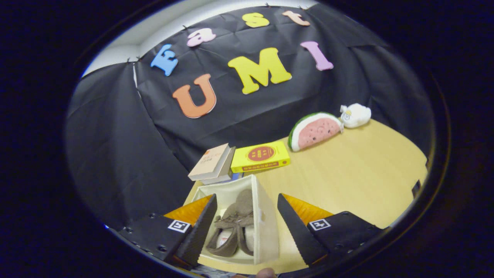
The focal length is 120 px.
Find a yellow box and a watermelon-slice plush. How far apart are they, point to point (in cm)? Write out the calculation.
Yellow box: pixel (266, 155), depth ~ 57.0 cm
Watermelon-slice plush: pixel (319, 126), depth ~ 52.8 cm
Difference in the image plane ~ 30.2 cm
Depth difference = 57.0 - 52.8 = 4.2 cm
Total distance = sqrt(difference in the image plane**2 + depth difference**2) = sqrt(30.2**2 + 4.2**2) = 30.5 cm
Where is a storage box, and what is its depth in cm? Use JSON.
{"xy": [227, 190], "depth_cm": 33.5}
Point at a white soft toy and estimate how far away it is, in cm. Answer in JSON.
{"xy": [352, 120], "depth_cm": 48.8}
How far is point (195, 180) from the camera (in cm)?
56.0
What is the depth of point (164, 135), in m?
0.880
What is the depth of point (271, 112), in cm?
81.1
